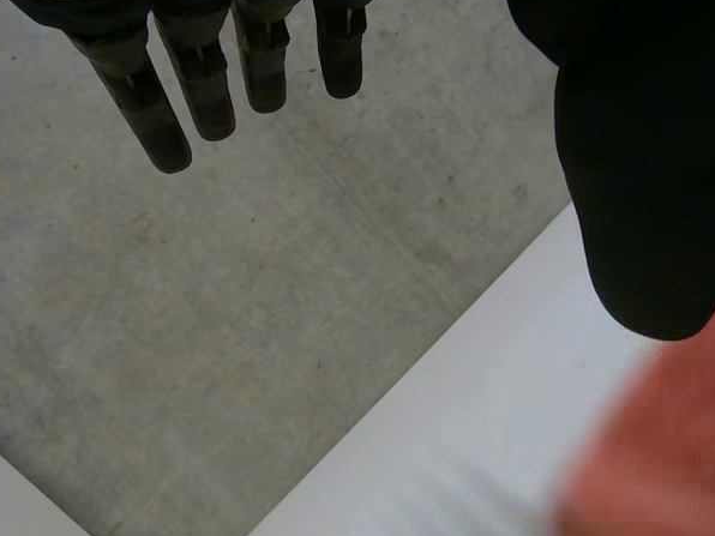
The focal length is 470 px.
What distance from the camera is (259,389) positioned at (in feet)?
2.16

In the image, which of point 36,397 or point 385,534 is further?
point 36,397

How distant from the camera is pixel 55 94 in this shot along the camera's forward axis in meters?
0.61

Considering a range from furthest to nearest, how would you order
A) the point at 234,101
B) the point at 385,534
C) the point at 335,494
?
1. the point at 234,101
2. the point at 335,494
3. the point at 385,534

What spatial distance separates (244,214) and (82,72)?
0.28 metres

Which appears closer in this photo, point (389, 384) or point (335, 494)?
point (335, 494)

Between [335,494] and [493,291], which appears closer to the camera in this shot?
[335,494]

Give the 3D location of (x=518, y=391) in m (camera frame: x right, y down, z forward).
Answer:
(0.159, 0.122, 0.460)

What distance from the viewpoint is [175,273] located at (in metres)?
0.64

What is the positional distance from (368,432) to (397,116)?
465mm

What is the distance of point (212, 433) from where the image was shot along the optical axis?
0.64m

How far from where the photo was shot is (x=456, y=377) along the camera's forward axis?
0.58m

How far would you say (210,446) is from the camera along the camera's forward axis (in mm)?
640

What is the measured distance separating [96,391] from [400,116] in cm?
57.8

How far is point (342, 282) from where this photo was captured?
0.69 m

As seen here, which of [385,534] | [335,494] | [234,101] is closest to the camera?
[385,534]

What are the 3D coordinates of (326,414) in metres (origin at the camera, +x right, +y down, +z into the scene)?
(-0.044, 0.212, 0.679)

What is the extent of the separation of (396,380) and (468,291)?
178 mm

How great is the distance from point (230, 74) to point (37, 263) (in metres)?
0.36

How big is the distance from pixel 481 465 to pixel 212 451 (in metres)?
0.39

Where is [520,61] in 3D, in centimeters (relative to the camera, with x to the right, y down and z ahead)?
(26.7, -33.9, 77.6)

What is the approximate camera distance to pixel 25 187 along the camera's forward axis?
1.974 feet

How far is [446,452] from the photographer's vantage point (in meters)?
0.47
